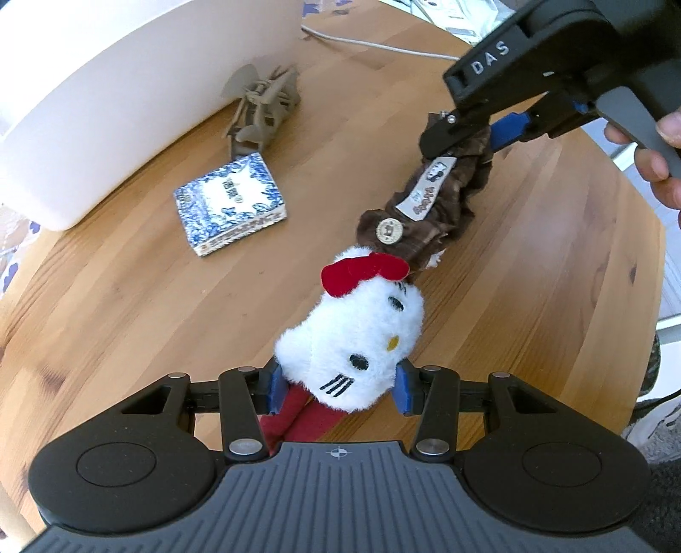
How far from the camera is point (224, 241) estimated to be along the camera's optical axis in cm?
20.0

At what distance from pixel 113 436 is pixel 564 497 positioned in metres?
0.098

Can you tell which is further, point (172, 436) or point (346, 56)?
point (346, 56)

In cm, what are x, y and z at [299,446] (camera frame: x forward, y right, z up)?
(6.2, -1.0, -3.5)

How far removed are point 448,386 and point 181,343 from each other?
16.8cm

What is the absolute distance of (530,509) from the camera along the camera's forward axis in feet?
0.123

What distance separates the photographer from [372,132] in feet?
0.746

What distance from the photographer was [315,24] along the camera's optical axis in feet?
0.982

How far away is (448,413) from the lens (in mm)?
73

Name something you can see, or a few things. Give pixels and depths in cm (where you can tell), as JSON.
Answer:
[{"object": "white plush", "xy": [358, 340]}, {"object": "bench", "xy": [128, 319], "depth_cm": 19.4}]

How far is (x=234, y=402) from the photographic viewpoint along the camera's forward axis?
8.0cm

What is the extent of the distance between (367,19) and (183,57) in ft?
0.924

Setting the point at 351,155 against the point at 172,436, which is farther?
the point at 351,155

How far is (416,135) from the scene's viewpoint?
22.3 centimetres

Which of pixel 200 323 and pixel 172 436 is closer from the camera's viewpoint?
pixel 172 436

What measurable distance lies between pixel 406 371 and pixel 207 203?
0.171 meters

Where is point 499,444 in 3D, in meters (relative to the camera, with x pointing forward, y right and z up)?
(0.058, 0.035, -0.036)

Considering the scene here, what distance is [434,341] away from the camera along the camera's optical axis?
18.7 centimetres
